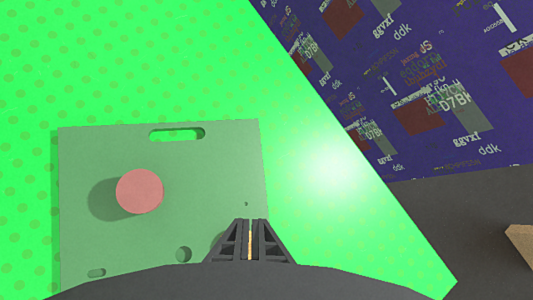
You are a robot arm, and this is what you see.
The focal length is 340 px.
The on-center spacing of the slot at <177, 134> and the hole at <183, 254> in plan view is 12.6cm.
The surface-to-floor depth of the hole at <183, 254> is 0.9cm.
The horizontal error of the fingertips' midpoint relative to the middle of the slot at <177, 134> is 9.2cm.
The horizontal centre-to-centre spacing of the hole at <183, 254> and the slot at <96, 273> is 8.2cm.
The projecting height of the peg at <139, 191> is 3.7cm.
